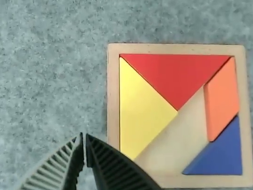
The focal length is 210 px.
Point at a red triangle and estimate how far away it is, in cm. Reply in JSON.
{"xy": [172, 75], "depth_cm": 17.9}
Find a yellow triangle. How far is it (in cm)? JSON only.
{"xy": [140, 111], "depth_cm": 17.5}
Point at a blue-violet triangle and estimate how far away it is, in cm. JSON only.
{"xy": [219, 156], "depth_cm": 17.5}
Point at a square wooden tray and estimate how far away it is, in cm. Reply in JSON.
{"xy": [112, 107], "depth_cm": 17.6}
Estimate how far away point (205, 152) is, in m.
0.177
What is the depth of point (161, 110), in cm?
17.6
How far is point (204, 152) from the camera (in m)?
0.176
